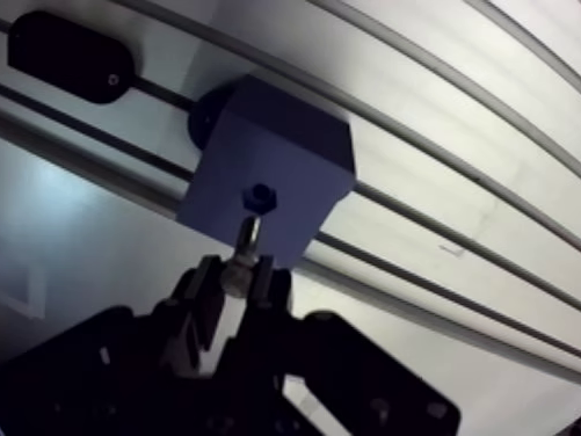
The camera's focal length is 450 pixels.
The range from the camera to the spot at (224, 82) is 27 cm.
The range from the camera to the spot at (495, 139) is 28 cm.
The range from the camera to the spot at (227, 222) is 25 cm.
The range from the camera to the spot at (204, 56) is 26 cm.
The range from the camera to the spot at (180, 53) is 26 cm.
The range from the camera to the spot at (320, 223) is 24 cm.
